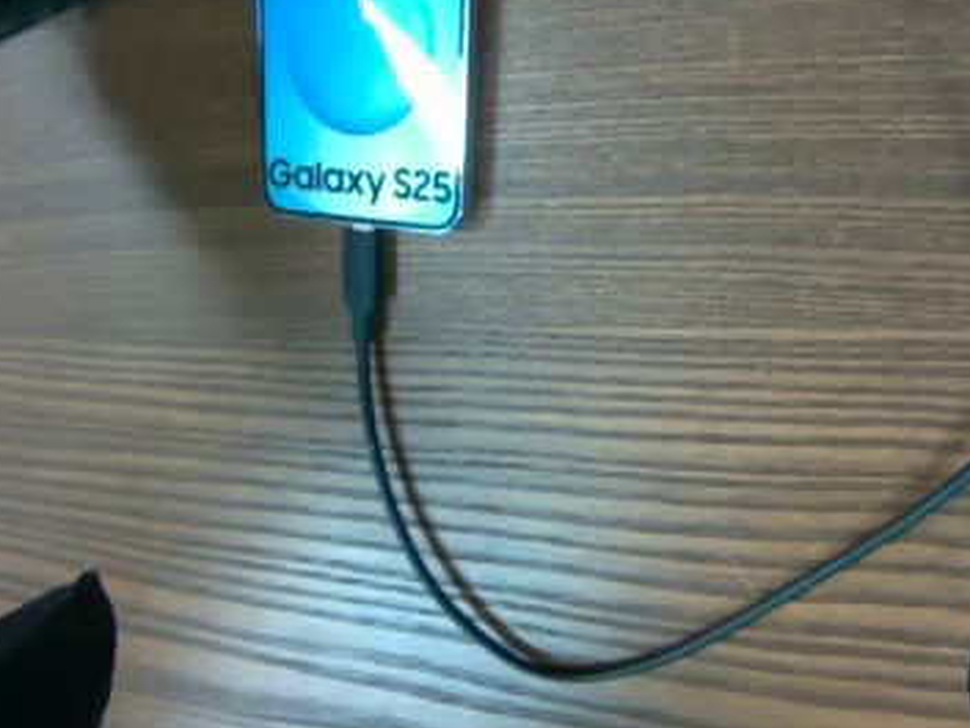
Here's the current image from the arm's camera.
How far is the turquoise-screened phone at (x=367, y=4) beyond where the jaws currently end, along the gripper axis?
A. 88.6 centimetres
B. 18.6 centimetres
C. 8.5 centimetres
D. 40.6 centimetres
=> B.
